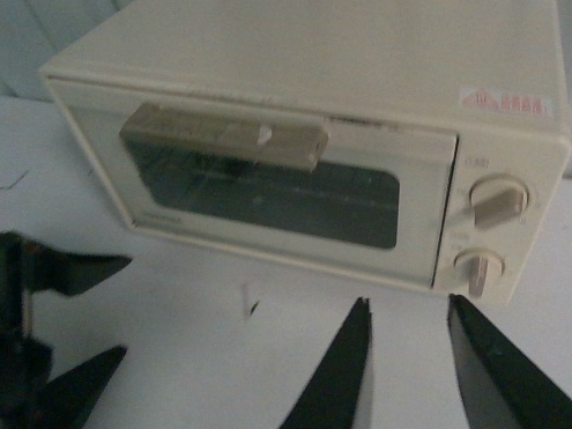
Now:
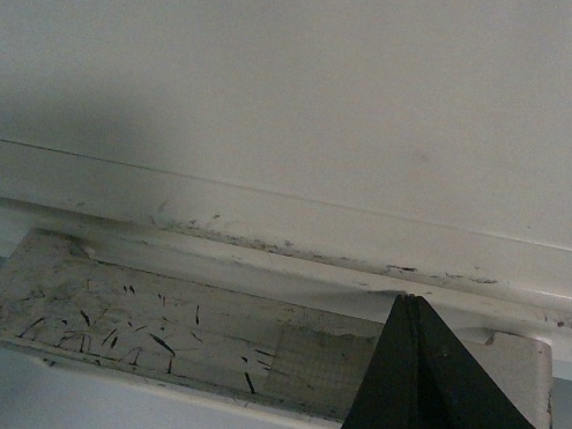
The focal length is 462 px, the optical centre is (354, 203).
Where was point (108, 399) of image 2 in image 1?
[163, 256]
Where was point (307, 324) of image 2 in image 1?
[238, 126]
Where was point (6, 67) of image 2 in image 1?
[132, 49]
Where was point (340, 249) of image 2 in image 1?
[248, 96]
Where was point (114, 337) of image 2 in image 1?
[172, 128]
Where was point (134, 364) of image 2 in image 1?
[177, 136]
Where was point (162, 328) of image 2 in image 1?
[187, 128]
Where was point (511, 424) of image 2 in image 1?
on the gripper
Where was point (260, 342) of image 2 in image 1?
[220, 131]
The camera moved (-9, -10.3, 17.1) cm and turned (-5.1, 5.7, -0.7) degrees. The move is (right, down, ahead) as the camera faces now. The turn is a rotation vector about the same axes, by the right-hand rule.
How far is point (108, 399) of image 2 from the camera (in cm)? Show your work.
In image 1: (163, 256)
Lens distortion: small
Corrected for the turn = (163, 256) rotated by (5.1, -5.7, 0.7) degrees = (108, 213)
Parallax in y = 213 - 399 = -186 px
Pixels from centre = 213 - 203 = 10 px
Depth = (focal length * move down - pixels from centre * move ahead) / parallax = (462 * (-10.3) - 10 * 17.1) / (-186) = (-4758.6 - 171) / (-186) = -4929.6 / (-186) = 26.5 cm
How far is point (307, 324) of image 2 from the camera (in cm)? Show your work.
In image 1: (238, 126)
Lens distortion: small
Corrected for the turn = (238, 126) rotated by (5.1, -5.7, 0.7) degrees = (186, 78)
Parallax in y = 78 - 324 = -246 px
Pixels from centre = 78 - 203 = -125 px
Depth = (focal length * move down - pixels from centre * move ahead) / parallax = (462 * (-10.3) - (-125) * 17.1) / (-246) = (-4758.6 - (-2137.5)) / (-246) = -2621.1 / (-246) = 10.7 cm
